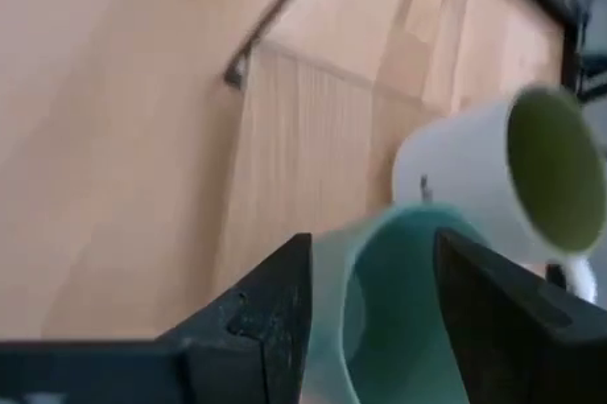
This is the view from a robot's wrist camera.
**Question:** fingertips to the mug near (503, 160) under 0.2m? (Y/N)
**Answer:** Y.

